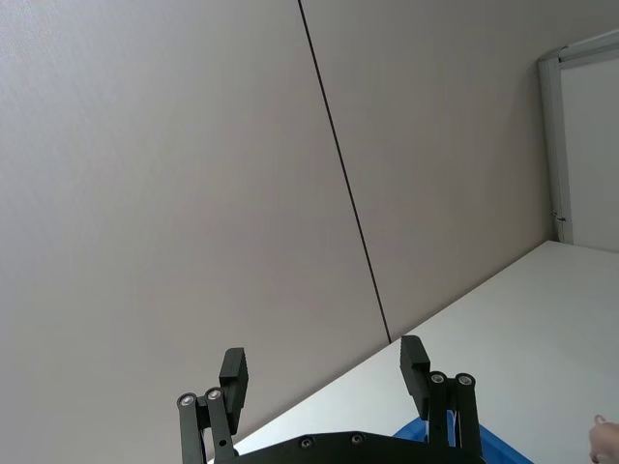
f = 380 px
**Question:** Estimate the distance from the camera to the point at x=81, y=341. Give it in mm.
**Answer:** 415

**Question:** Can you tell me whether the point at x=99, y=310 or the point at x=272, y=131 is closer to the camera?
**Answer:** point at x=99, y=310

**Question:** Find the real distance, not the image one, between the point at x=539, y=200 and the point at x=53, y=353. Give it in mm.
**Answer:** 817

